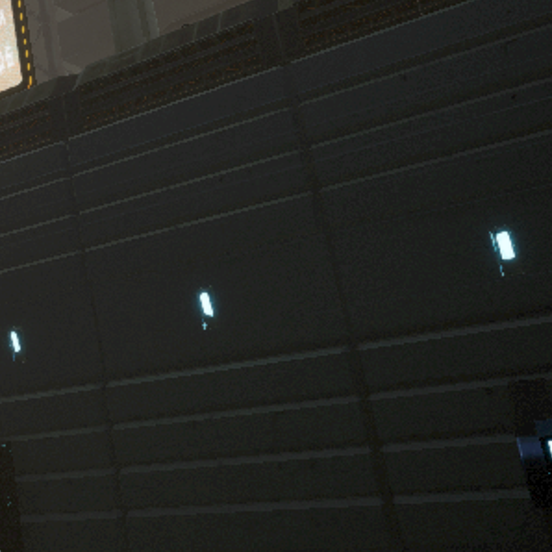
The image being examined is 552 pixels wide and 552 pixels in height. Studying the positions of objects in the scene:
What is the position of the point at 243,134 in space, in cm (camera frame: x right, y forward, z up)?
(-74, 1258, 314)

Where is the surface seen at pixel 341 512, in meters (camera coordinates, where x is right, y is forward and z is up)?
(1.17, 12.55, -4.37)

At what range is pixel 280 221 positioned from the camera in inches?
491

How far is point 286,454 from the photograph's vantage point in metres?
12.9

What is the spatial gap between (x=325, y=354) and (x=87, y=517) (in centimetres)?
697

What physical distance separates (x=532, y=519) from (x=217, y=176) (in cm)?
851

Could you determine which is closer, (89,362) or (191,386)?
(191,386)

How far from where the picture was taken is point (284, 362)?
1269cm

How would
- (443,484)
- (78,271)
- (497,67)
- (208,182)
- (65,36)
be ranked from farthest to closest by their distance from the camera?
(65,36)
(78,271)
(208,182)
(443,484)
(497,67)

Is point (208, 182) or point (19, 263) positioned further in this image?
point (19, 263)

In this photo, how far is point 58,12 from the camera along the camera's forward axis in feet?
115

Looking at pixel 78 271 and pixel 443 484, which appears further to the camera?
pixel 78 271

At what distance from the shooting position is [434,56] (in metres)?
11.4

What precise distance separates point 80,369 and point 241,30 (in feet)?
29.5

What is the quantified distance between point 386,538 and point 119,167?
30.8ft

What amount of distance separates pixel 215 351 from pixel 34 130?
25.0 ft

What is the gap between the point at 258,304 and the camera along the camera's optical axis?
42.7 feet

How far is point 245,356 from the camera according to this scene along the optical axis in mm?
13421

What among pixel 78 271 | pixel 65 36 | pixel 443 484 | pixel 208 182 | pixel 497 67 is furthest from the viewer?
pixel 65 36

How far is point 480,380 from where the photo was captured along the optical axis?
38.3 feet

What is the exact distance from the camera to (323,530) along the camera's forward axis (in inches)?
500

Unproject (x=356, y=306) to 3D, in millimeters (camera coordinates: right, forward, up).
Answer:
(1549, 12339, -498)

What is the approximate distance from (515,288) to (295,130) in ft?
16.8
